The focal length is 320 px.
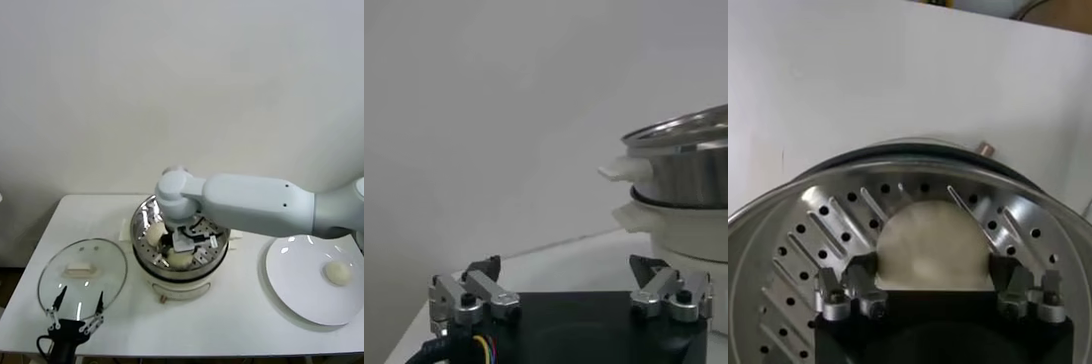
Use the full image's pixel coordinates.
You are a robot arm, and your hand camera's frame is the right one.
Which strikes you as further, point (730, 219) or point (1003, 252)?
point (1003, 252)

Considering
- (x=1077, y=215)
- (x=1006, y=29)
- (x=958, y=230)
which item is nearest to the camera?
(x=1077, y=215)

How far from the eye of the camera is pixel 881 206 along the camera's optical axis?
237 millimetres

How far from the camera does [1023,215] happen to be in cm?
23.4

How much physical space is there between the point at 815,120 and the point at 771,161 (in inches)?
2.86

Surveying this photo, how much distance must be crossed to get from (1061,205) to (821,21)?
12.43 inches

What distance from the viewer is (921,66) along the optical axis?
1.168 ft

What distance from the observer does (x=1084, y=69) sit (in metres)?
0.353

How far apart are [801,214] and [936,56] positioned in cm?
22.5

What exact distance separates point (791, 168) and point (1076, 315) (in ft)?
1.060

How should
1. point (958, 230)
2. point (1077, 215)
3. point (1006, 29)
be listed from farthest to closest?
point (1006, 29), point (958, 230), point (1077, 215)

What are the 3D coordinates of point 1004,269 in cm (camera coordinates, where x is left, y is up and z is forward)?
(-6.1, -5.7, 20.8)

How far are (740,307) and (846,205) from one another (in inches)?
4.64

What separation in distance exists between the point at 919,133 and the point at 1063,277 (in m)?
0.209

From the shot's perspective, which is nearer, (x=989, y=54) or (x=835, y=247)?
(x=835, y=247)

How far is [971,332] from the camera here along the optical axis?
130mm

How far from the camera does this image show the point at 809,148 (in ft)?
1.230

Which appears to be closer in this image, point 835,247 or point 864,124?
point 835,247

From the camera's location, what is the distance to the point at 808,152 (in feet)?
1.233

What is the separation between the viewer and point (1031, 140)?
1.207ft

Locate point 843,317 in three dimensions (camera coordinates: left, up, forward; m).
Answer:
(0.029, -0.059, 0.142)

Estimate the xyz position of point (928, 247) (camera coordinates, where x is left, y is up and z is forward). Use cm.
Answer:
(-1.3, -4.4, 22.0)

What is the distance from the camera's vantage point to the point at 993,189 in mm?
231
